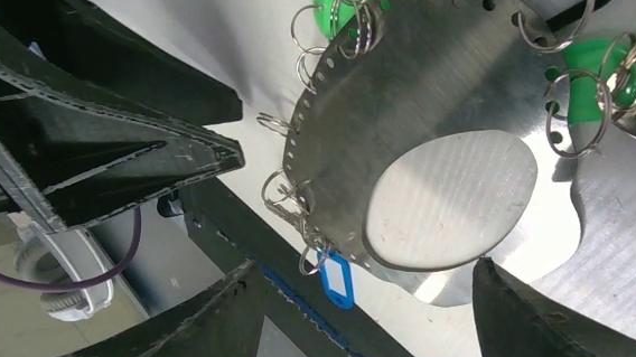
A vertical partition drawn in the image halfway between the green tag seen at (x=583, y=54) and the blue tag seen at (x=334, y=270) splits the picture in two. Which part holds the green tag seen at (x=583, y=54): left or right?

right

To swap the green tag seen at (x=583, y=54) and the blue tag seen at (x=334, y=270), which way should someone at the camera slide the green tag seen at (x=583, y=54), left or right?

left

Using the usual image convention with the origin at the top-left corner, which has a greater row index: the blue tag seen at (x=334, y=270) or the green tag seen at (x=583, y=54)?

the blue tag

Suppose the picture is drawn on a screen starting at its bottom row. Which shows up first, the blue tag seen at (x=334, y=270) or the green tag seen at (x=583, y=54)?

the blue tag

